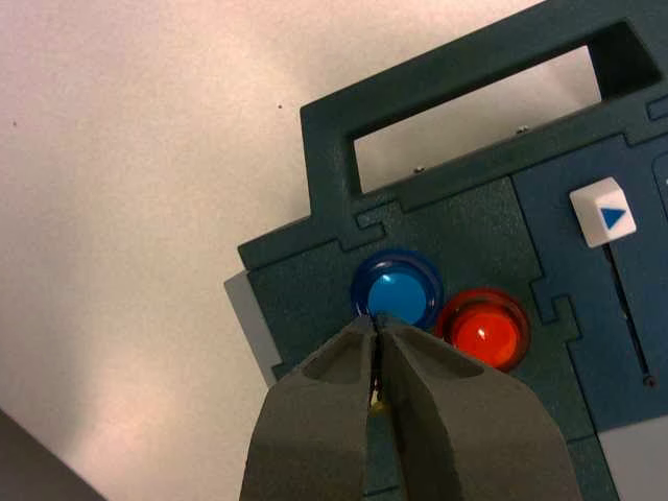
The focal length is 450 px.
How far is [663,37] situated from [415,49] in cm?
11.5

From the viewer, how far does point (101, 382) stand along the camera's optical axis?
28.8 centimetres

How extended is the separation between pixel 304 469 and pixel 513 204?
11.2cm

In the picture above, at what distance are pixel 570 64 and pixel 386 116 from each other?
0.419 ft

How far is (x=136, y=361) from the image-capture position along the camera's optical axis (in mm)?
281

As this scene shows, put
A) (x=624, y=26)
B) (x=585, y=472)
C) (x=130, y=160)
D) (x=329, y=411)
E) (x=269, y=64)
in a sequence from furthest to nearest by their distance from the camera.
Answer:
(x=130, y=160)
(x=269, y=64)
(x=585, y=472)
(x=624, y=26)
(x=329, y=411)

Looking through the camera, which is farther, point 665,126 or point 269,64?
point 269,64

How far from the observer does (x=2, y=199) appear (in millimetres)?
275

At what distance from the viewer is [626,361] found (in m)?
0.149

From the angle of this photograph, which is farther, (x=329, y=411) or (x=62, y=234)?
(x=62, y=234)

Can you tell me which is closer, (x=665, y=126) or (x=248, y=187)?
(x=665, y=126)

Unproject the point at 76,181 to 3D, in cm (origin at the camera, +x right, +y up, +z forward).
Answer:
(-15.1, 4.1, 26.5)

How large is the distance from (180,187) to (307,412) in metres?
0.208

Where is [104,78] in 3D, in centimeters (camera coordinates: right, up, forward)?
(-12.8, 9.6, 25.1)

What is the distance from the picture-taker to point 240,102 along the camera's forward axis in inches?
9.50

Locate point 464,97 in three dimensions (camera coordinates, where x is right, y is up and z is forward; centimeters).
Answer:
(6.7, 7.8, 22.4)

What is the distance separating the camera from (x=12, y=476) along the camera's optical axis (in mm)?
447

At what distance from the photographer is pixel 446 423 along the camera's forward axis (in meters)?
0.072

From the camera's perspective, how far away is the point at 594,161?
0.139 metres

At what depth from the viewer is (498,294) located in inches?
5.91

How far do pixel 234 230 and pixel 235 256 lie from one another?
0.60 inches

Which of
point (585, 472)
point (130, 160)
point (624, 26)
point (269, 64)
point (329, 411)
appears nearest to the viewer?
point (329, 411)

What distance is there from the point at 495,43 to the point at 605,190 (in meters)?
0.057
